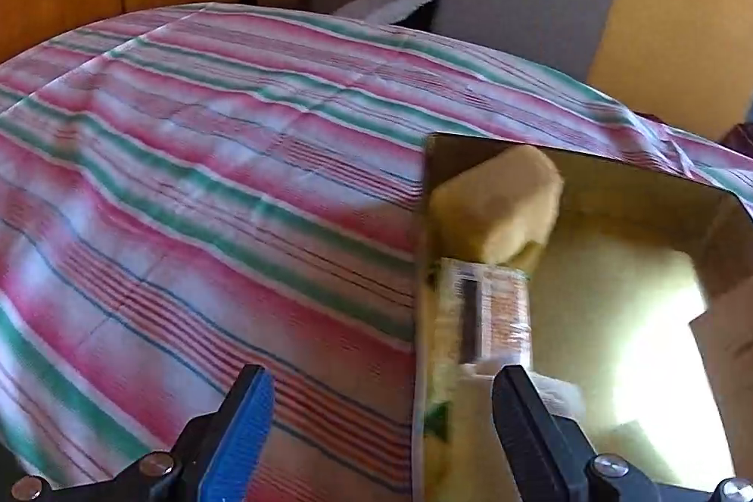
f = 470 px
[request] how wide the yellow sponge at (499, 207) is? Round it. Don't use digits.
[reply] six centimetres
